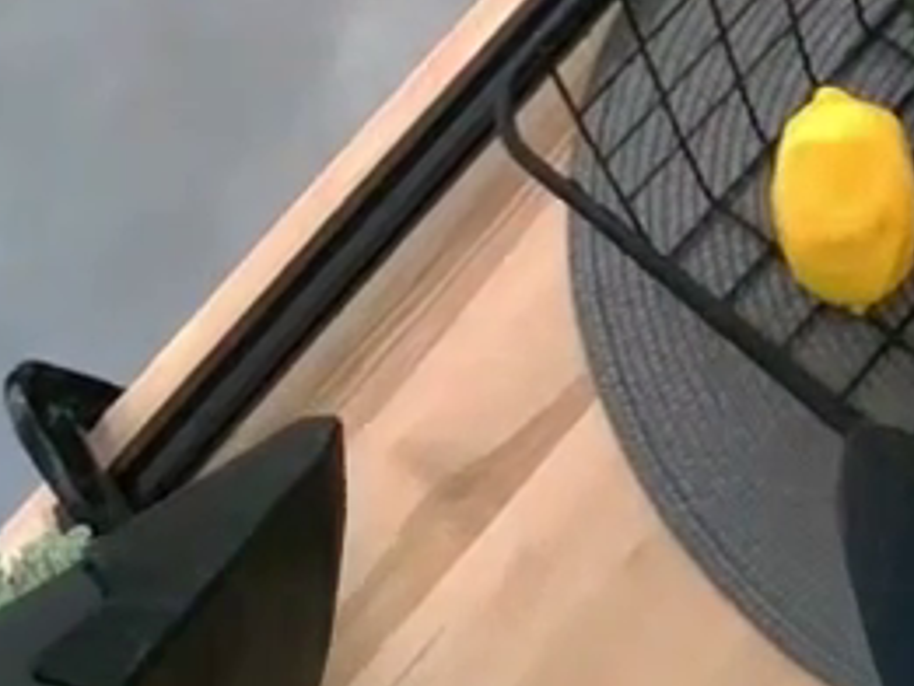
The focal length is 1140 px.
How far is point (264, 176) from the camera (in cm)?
146.3
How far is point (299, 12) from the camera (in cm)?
152.5
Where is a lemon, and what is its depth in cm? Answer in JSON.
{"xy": [842, 183], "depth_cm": 35.0}
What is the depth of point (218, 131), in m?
1.498
